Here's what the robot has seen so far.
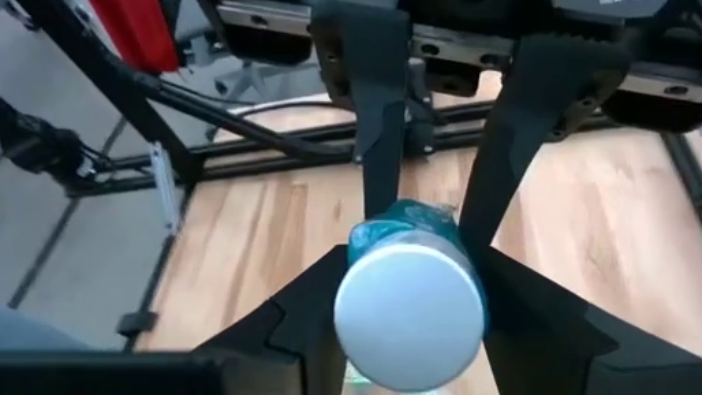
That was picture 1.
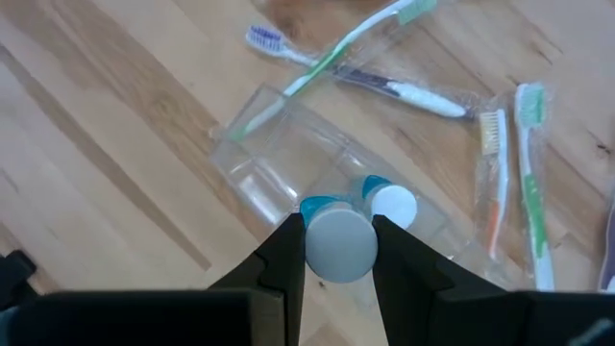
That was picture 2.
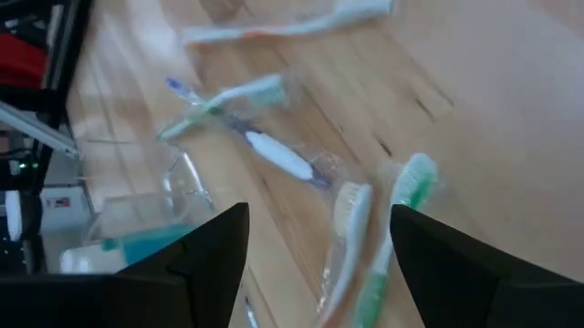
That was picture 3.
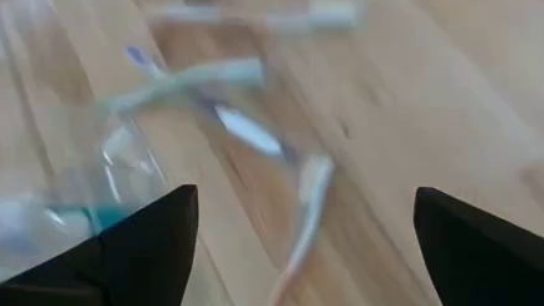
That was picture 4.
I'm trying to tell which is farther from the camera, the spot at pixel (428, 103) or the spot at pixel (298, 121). Between the spot at pixel (428, 103) and the spot at pixel (298, 121), the greater distance from the camera belongs to the spot at pixel (298, 121).
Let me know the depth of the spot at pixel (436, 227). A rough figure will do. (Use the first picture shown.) Seen from the camera, the spot at pixel (436, 227) lies at a depth of 4 inches.
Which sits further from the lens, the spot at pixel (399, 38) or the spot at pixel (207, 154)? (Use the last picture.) Comparing the spot at pixel (399, 38) and the spot at pixel (207, 154), the more distant object is the spot at pixel (207, 154).
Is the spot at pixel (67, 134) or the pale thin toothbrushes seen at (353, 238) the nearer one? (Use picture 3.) In the depth comparison of the spot at pixel (67, 134) and the pale thin toothbrushes seen at (353, 238), the closer one is the pale thin toothbrushes seen at (353, 238).
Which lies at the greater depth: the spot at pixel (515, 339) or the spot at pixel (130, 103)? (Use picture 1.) Out of the spot at pixel (515, 339) and the spot at pixel (130, 103), the one further from the camera is the spot at pixel (130, 103).
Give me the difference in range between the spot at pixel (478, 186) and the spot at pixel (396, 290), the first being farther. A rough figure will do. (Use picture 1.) The depth gap between the spot at pixel (396, 290) and the farther spot at pixel (478, 186) is 2 inches.
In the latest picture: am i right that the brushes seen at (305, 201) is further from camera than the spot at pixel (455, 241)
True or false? True
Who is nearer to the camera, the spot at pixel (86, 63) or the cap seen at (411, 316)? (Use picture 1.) Comparing the spot at pixel (86, 63) and the cap seen at (411, 316), the smaller distance from the camera belongs to the cap seen at (411, 316).
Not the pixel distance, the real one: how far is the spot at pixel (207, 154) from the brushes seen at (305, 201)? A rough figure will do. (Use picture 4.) Measured in 3D, the distance from the spot at pixel (207, 154) to the brushes seen at (305, 201) is 3 inches.
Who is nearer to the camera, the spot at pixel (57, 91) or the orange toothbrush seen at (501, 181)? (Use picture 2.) Weighing the spot at pixel (57, 91) against the orange toothbrush seen at (501, 181) for camera distance, the nearer is the orange toothbrush seen at (501, 181).
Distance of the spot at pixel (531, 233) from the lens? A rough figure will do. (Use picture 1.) The spot at pixel (531, 233) lies at roughly 22 inches from the camera.
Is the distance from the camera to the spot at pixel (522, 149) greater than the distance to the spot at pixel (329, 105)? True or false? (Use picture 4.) False
